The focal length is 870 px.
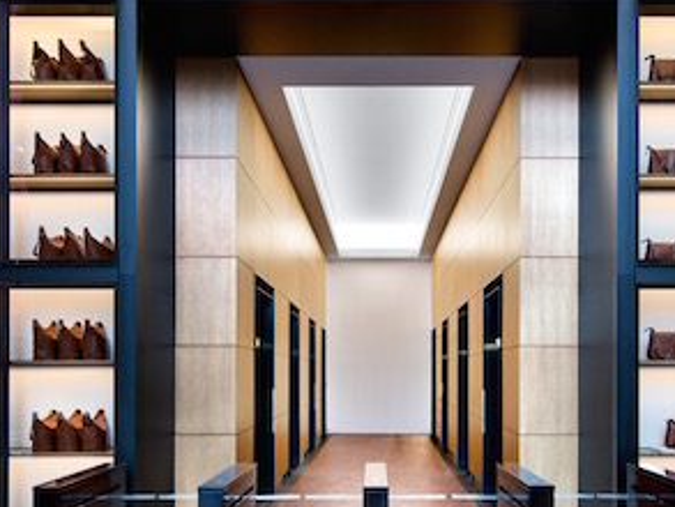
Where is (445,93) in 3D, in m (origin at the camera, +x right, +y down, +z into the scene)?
(1.32, -1.94, 10.57)

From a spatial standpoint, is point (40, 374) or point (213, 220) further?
point (213, 220)

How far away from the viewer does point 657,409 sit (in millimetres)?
6680

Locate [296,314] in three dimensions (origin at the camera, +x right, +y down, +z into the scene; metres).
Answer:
(-0.64, 0.96, 13.68)

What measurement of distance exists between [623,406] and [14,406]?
4674 millimetres

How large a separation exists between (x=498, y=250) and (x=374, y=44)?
9.64ft

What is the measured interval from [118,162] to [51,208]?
27.7 inches

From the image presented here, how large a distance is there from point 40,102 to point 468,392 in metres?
7.54

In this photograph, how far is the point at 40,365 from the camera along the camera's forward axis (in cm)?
682

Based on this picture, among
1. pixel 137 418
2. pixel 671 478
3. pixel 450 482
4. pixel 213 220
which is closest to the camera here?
pixel 671 478

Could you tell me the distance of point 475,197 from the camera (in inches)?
464

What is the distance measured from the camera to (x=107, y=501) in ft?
19.5

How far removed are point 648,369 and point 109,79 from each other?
4.81 meters

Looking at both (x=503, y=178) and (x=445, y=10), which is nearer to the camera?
(x=445, y=10)

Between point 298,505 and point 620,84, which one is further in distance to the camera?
point 298,505

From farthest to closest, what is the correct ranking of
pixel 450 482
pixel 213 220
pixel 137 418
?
pixel 450 482 → pixel 213 220 → pixel 137 418

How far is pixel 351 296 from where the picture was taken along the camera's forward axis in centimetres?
2106

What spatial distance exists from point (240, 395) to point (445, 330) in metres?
8.79

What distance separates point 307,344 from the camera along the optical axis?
616 inches

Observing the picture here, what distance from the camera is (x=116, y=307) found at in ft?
22.1

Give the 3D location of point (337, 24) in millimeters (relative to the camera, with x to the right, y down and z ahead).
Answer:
(5, -1892, 7252)

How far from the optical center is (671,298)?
6687 millimetres

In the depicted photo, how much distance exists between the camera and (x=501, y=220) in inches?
366
